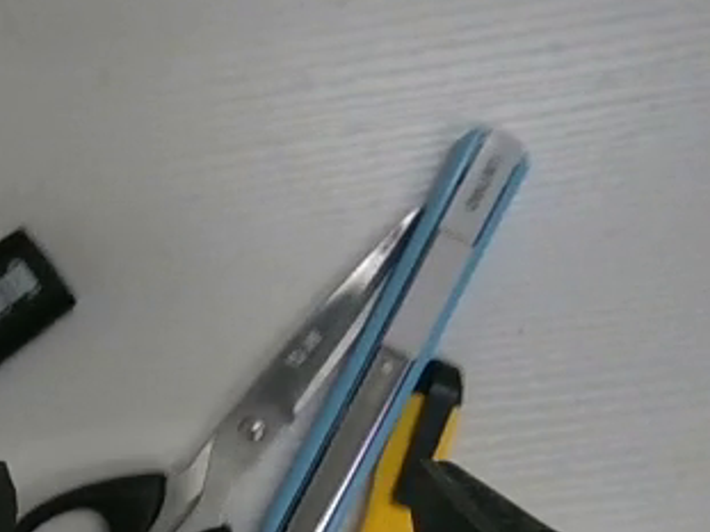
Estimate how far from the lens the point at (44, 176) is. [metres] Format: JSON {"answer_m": 0.223}
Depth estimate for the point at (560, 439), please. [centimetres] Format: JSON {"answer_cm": 24.1}
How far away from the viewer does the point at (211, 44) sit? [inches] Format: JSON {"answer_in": 9.2}
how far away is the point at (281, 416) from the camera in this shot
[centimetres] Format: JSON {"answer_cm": 22.7}
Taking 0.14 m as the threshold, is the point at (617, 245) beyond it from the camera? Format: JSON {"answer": true}
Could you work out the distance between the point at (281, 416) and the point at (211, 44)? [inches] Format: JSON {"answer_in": 3.8}
